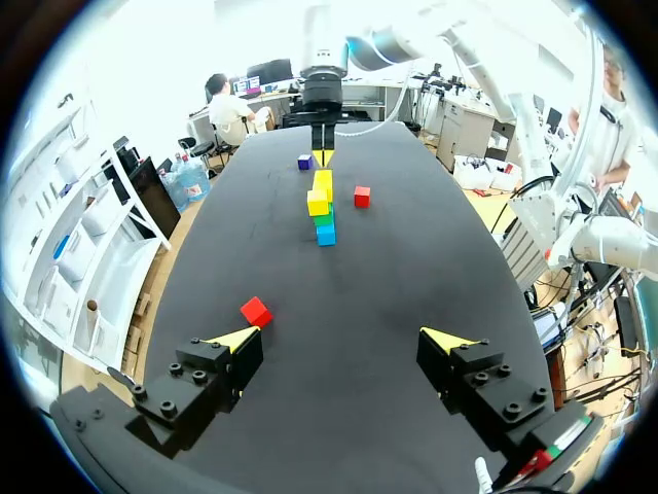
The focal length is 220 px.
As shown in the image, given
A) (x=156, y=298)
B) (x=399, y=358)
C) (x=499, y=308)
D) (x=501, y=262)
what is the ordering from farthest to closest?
(x=156, y=298) → (x=501, y=262) → (x=499, y=308) → (x=399, y=358)

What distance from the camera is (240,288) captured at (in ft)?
1.079

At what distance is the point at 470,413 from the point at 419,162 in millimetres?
650

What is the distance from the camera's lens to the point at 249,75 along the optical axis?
1.861m

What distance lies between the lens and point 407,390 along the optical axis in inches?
8.78

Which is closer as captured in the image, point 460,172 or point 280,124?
point 460,172

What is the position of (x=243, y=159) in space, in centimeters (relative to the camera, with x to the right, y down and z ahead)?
(-33.0, -32.0, 64.5)

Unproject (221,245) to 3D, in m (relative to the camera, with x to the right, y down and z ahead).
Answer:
(-0.237, -0.014, 0.393)

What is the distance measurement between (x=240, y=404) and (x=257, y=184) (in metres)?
0.499

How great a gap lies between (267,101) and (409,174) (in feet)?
8.885

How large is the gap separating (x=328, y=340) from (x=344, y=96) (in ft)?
10.241

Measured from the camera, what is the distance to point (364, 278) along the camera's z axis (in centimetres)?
33.5

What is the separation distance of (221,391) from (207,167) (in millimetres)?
2742

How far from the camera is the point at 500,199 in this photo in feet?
5.706

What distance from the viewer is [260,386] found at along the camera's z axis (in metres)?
0.232

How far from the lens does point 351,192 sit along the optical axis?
47.8cm

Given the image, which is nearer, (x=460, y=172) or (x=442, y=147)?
(x=460, y=172)

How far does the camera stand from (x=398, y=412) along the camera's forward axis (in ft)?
0.674

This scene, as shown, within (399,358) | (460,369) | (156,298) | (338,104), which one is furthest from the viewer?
(156,298)

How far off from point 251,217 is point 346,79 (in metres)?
2.668

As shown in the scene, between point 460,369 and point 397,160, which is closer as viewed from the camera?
point 460,369

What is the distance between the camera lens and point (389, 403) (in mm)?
214

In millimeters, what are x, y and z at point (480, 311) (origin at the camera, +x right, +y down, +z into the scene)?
(224, 94, 281)
